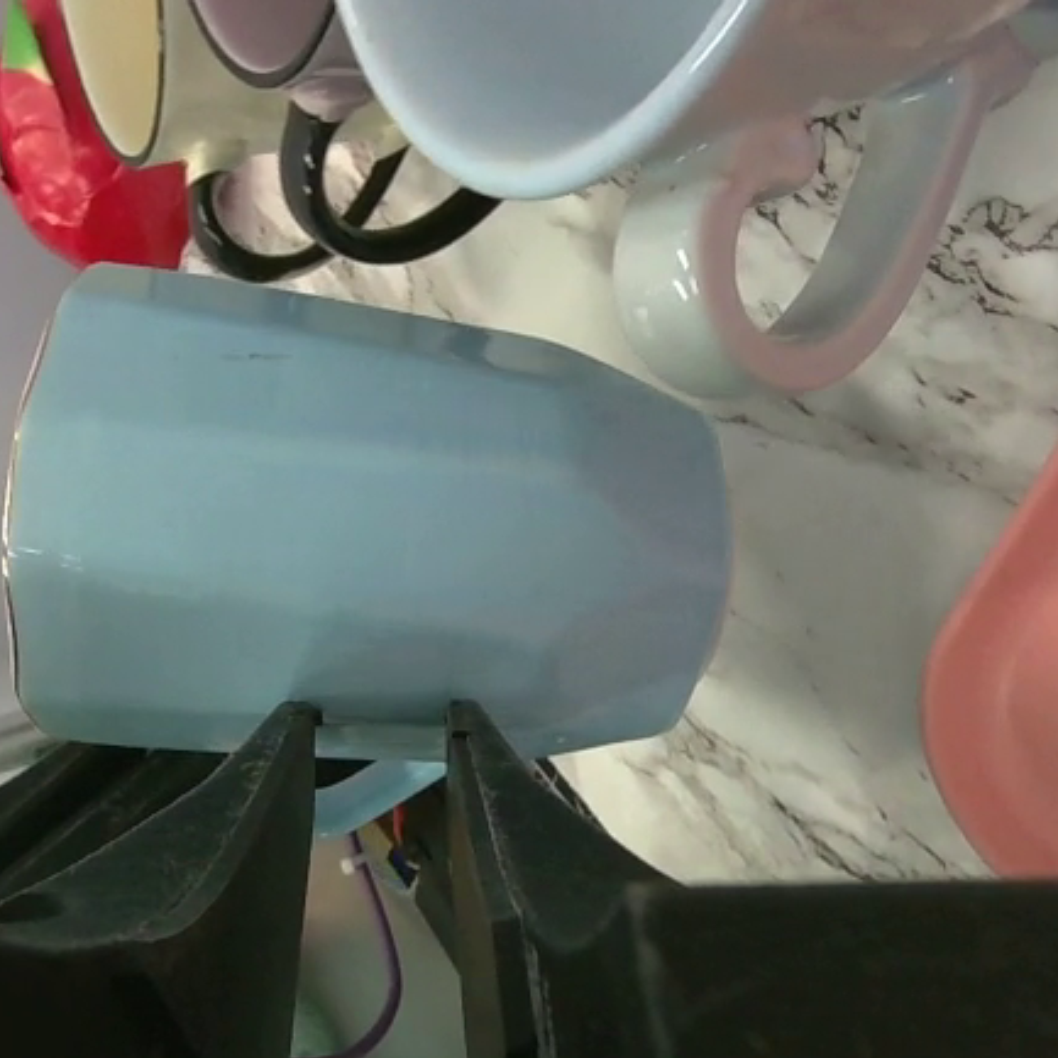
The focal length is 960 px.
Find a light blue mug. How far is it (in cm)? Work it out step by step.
Pixel: (372, 514)
Edge pixels: (8, 504), (714, 636)
Size in pixels = √((714 − 8)² + (636 − 504)²) = 718 px
Physical size ≈ 10.6 cm
Distance from the camera = focal length × physical size / size in pixels = 960 × 10.6 / 718 = 14.2 cm
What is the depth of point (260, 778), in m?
0.108
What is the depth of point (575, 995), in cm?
4.7
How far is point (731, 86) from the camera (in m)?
0.085
